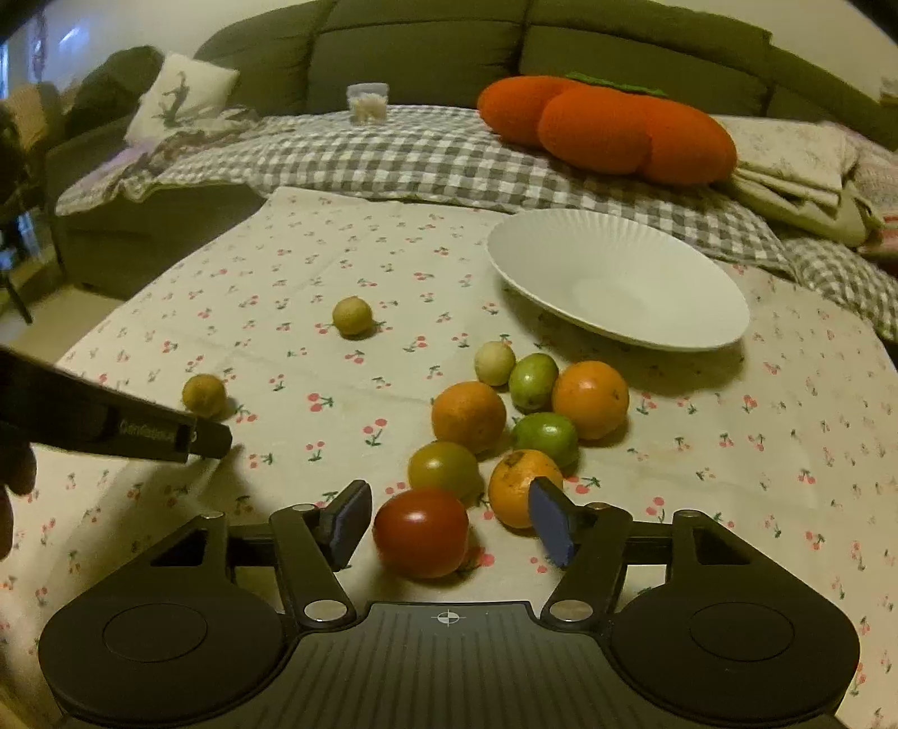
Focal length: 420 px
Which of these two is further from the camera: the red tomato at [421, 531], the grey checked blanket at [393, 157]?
I'd go with the grey checked blanket.
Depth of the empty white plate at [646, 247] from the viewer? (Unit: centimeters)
Approximately 34.2 cm.
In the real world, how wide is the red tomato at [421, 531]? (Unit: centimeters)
Around 3.7 cm across.
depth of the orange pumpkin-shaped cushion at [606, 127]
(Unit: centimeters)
About 36.3 cm.
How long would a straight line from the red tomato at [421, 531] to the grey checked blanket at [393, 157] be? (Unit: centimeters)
That's roughly 46.7 cm.
